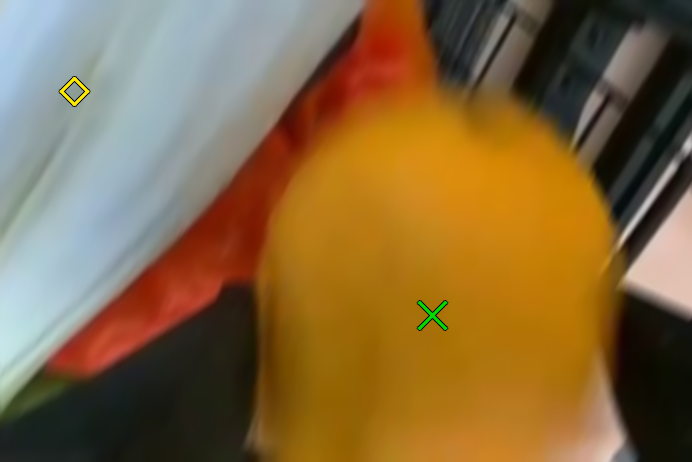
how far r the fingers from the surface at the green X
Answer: 9 mm.
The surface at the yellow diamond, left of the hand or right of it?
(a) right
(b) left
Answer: (b) left
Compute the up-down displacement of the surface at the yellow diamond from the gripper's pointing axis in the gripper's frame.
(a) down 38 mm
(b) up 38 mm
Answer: (b) up 38 mm
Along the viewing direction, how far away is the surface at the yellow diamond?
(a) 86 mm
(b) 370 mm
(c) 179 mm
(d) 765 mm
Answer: (a) 86 mm
